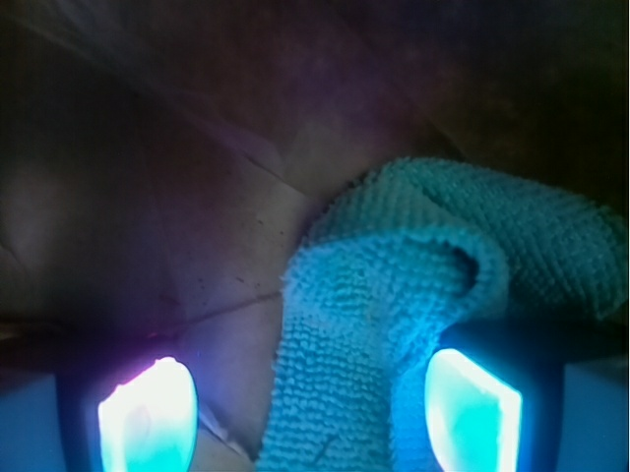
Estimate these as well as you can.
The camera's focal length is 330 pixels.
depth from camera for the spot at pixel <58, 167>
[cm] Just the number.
6.8
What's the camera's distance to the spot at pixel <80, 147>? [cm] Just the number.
6.9
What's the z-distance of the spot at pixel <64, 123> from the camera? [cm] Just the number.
6.8
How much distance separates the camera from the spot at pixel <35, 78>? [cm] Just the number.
6.5
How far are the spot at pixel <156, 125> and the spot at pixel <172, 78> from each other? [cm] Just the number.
1.1
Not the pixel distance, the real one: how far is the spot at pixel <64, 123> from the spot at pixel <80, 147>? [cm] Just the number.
0.6
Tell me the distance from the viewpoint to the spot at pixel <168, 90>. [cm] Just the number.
7.0
